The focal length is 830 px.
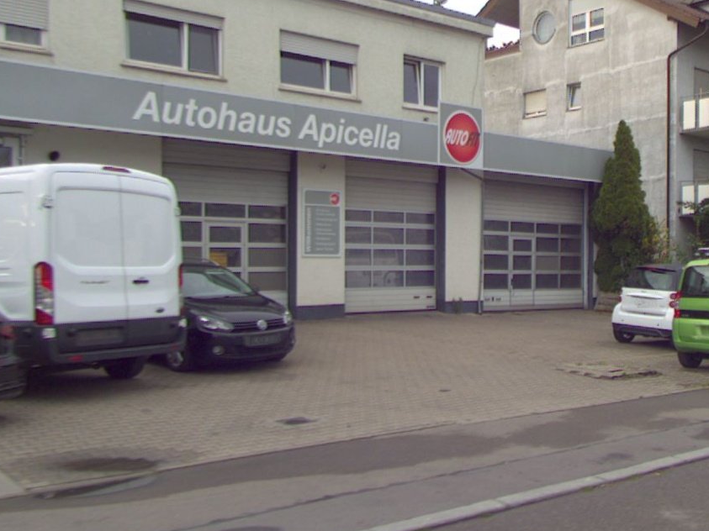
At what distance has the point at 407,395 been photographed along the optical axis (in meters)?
9.78

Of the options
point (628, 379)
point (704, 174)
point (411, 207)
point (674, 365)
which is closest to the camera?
point (628, 379)

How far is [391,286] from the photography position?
791 inches

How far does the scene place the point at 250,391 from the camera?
9979mm

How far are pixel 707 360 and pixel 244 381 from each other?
25.2 feet

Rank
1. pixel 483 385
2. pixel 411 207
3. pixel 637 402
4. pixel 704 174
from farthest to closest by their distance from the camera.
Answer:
pixel 704 174 → pixel 411 207 → pixel 483 385 → pixel 637 402

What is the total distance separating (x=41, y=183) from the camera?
30.0ft

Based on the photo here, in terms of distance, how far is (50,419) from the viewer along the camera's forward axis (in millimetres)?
8415

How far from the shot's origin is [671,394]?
979cm

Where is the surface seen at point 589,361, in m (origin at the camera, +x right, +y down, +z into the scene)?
(3.64, 1.44, 12.63)

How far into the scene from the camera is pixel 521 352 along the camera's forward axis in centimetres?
1371

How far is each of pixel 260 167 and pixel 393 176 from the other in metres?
3.48

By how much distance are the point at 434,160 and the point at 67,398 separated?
11.7m

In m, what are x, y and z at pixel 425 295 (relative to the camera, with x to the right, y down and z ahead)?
(1.80, 0.73, 20.69)

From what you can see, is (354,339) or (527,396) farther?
(354,339)

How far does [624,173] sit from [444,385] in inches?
555

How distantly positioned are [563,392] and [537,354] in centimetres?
357

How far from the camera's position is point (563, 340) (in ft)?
51.4

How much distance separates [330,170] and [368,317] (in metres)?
3.28

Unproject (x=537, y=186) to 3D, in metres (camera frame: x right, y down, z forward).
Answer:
(5.12, -2.10, 22.80)

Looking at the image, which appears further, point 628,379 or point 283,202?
point 283,202

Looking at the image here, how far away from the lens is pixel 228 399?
948 centimetres

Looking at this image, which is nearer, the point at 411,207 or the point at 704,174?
the point at 411,207
